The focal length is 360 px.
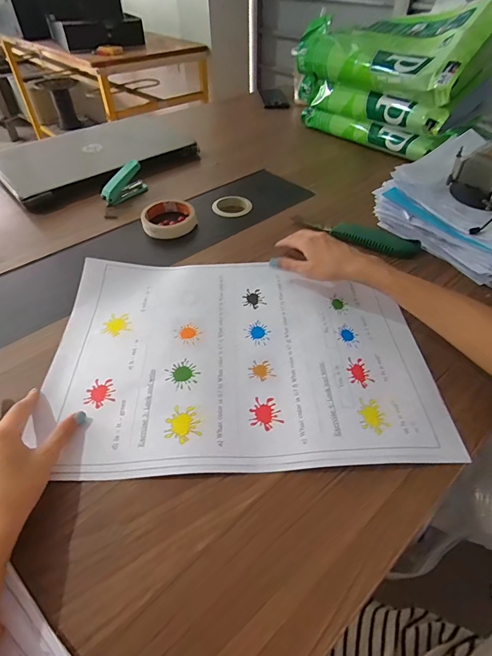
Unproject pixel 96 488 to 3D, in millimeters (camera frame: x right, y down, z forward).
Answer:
(-132, 141, 321)

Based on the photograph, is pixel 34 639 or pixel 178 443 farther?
pixel 178 443

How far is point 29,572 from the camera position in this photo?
0.277m

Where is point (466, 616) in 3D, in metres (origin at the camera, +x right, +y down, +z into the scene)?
(0.515, 0.673, 0.852)

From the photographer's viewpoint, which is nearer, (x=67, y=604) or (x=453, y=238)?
(x=67, y=604)

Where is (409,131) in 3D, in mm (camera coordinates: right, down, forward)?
(319, -383, 713)

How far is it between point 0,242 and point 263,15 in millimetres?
1642

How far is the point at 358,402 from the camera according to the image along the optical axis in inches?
14.65

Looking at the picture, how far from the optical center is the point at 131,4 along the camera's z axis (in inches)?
79.99

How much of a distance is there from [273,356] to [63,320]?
269 millimetres

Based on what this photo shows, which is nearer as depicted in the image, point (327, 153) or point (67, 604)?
point (67, 604)

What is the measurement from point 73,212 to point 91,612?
0.594m

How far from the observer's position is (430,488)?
1.055 feet

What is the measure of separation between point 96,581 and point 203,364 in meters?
0.210

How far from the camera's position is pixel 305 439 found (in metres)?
0.346

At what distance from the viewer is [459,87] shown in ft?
2.207

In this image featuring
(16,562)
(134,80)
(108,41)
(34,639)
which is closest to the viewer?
(34,639)

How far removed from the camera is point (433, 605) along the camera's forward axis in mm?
880

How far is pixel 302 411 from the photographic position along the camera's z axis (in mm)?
367

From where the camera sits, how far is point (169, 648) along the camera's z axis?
0.250m

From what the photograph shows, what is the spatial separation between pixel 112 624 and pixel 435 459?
290mm

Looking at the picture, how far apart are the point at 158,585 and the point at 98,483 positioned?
0.100 meters

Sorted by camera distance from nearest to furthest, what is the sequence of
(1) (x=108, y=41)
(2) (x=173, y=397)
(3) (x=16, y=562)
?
(3) (x=16, y=562), (2) (x=173, y=397), (1) (x=108, y=41)
